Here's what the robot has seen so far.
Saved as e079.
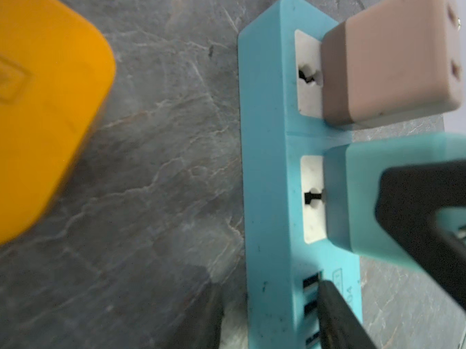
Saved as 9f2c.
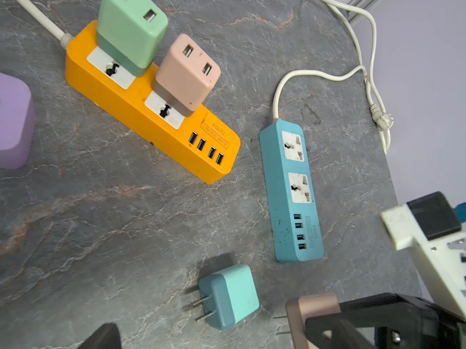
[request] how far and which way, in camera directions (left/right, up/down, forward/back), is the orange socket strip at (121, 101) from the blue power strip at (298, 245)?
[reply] Left: 6.6 inches, up: 4.8 inches, back: 2.7 inches
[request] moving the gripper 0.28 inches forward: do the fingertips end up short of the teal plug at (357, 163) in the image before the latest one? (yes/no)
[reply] Yes
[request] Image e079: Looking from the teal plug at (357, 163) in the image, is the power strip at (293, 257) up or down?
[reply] Down
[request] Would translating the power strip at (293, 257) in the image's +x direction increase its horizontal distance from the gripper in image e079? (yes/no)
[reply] Yes
